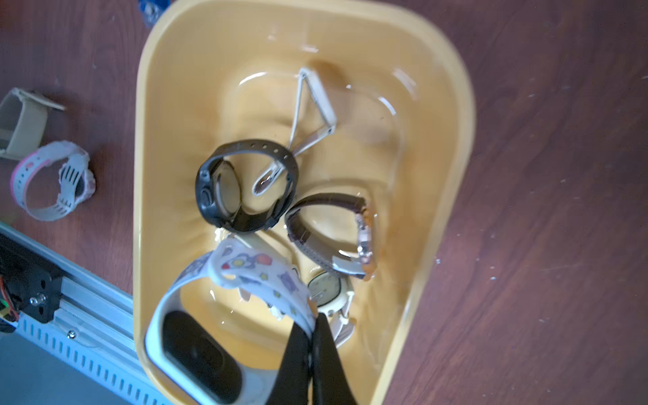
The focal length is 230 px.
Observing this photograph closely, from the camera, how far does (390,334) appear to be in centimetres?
12.8

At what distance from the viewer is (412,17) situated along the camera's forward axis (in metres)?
0.090

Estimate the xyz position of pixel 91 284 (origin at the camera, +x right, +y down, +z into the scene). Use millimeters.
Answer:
(-235, 84, 241)

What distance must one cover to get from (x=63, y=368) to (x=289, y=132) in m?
0.383

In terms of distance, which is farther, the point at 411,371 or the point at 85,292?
the point at 85,292

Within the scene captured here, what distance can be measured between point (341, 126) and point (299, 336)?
0.128 meters

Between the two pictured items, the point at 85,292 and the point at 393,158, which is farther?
the point at 85,292

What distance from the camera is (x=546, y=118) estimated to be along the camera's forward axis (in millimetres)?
144

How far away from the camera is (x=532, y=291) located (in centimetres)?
16.7

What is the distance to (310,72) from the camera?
133mm

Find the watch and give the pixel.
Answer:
(200, 354)

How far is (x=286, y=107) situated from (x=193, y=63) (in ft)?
0.204

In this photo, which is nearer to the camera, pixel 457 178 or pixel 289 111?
pixel 457 178

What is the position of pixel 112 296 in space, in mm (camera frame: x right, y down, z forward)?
(-211, 96, 240)

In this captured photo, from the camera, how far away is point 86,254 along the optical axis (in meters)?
0.232

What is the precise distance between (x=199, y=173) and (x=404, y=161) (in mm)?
137

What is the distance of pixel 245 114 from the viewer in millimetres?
172

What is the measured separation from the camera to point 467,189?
0.160m
